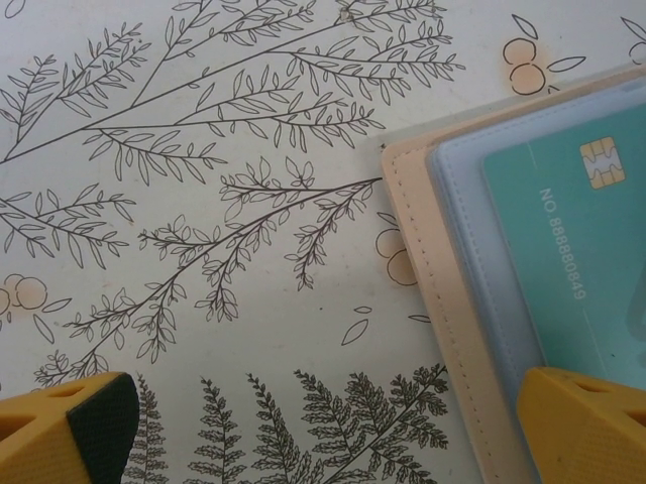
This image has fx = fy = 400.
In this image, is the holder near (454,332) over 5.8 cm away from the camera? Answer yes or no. yes
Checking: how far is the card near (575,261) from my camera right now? about 9.6 cm
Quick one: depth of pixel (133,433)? about 9.3 cm
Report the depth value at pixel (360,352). about 10.6 cm
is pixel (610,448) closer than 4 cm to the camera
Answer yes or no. no
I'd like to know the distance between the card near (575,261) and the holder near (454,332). about 3.4 cm
